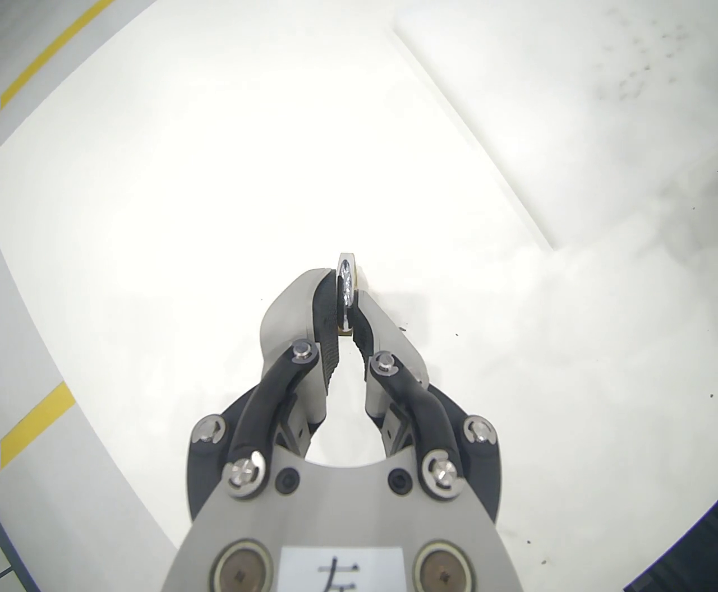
Query: How far does the camera sit from the spot at column 403, row 225 in mm?
Result: 179 mm
Query: In this photo, does the spot at column 412, row 13 lie less than 300 mm from the point the shot was taken from? (Y/N)
Result: Y
Query: Along the viewing direction, how far away is the spot at column 233, row 95 in mm?
Result: 187 mm
Query: Straight-line distance, the spot at column 189, row 354 to the spot at column 233, row 95 in mm?
Result: 188 mm
